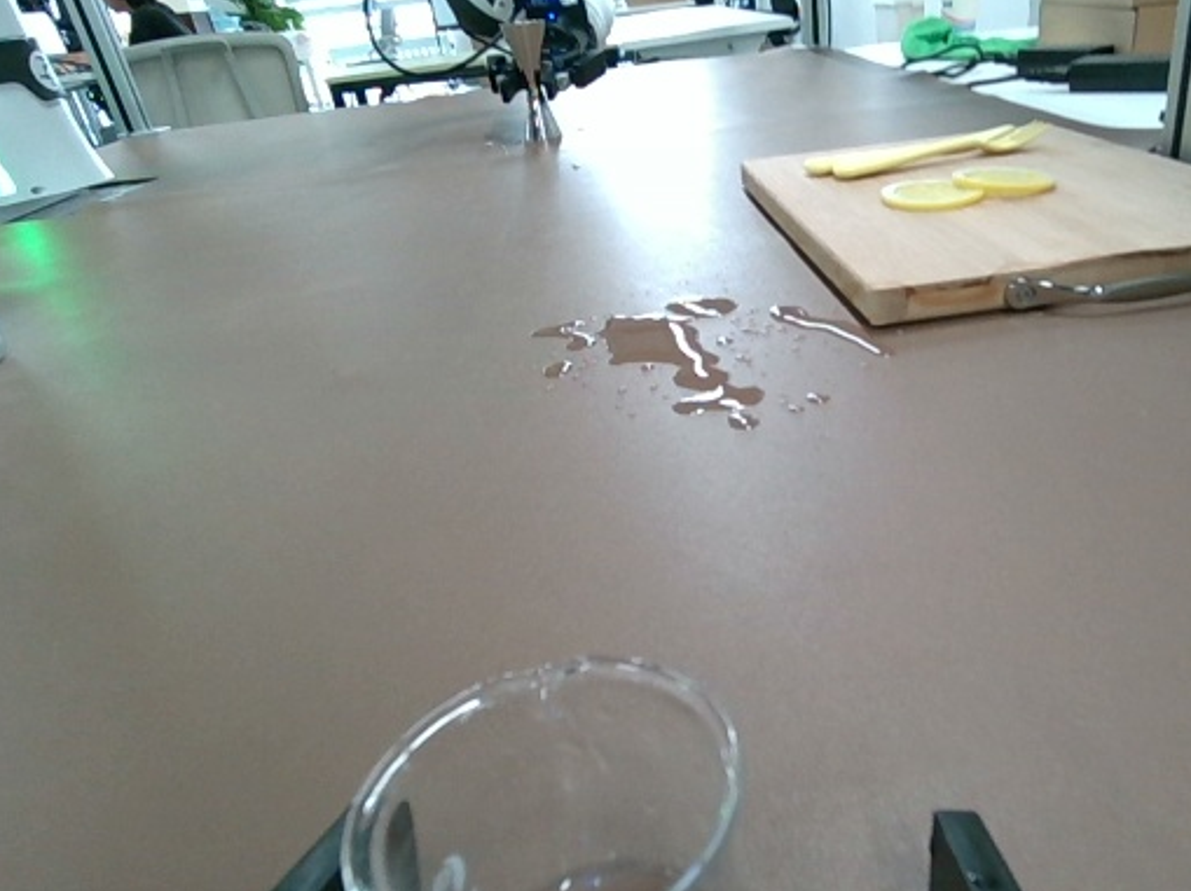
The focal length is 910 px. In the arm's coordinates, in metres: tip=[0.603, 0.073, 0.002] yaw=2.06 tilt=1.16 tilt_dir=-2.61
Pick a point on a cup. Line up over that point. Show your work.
Cup: at (537, 857)
Spot straight below the gripper: (679, 851)
Error right in the image ~ -0.026 m
Error up in the image ~ -0.001 m
Image right, in the arm's axes = (cos(yaw), sin(yaw)) = (cos(2.06), sin(2.06)) = (-0.470, 0.883)
Image up, in the arm's axes = (-sin(yaw), cos(yaw)) = (-0.883, -0.470)
Move = error right * image right + error up * image up = -0.026 * (-0.470, 0.883) + (-0.001) * (-0.883, -0.470) = (0.013, -0.022) m
Target = tip + move = (0.603, 0.073) + (0.013, -0.022) = (0.616, 0.051) m
Length of the move = sqrt(0.013**2 + (-0.022)**2) = 0.026 m
Lined up before moving (within 0.02 m)? 0.026 >= 0.02, so no
